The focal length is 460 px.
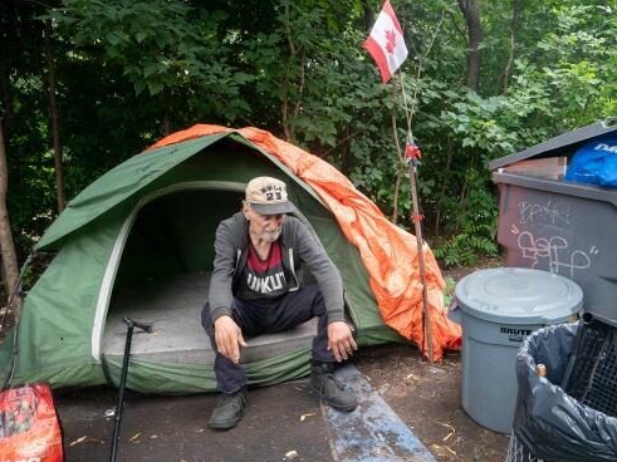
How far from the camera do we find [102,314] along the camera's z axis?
2811 mm

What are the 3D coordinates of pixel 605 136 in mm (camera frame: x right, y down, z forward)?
(1566, -504, 2262)

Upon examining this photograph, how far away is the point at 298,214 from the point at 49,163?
3052mm

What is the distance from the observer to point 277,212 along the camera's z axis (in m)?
2.51

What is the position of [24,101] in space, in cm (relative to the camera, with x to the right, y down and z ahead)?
(-254, -116, 468)

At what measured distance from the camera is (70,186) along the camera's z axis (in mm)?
4778

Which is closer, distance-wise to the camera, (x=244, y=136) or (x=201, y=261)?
(x=244, y=136)

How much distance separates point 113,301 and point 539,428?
3.45 meters

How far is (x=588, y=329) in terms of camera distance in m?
1.45

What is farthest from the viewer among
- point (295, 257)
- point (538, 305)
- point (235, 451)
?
point (295, 257)

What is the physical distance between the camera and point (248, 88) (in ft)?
14.5

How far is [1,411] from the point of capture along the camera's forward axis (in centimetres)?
207

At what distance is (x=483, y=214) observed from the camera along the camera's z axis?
5.18m

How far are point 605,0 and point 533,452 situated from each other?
6041mm

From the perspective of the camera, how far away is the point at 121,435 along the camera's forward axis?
8.45 feet

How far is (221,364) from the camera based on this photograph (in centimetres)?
265

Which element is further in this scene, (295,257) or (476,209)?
(476,209)

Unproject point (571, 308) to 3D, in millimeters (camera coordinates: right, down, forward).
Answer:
(1226, 359, 1973)

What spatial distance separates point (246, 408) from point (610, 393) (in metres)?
1.96

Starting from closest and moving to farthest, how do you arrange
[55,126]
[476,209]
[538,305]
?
1. [538,305]
2. [55,126]
3. [476,209]

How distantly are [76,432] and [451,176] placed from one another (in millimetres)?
4372

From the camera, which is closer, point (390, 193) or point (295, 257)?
point (295, 257)

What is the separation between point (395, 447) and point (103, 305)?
184 cm
